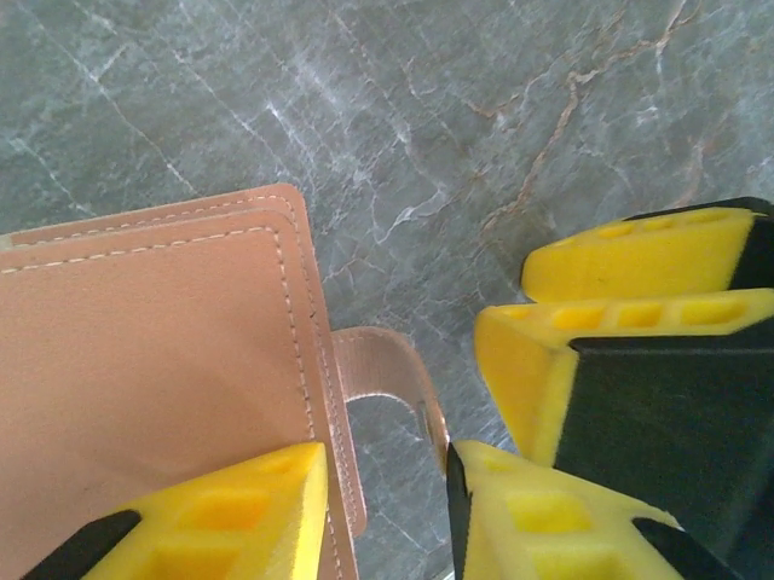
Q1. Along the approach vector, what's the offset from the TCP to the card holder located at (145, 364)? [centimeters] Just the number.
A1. 0.5

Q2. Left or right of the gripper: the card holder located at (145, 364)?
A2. left

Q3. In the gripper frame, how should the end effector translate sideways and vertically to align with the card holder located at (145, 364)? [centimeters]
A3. left: 4.6, up: 2.0

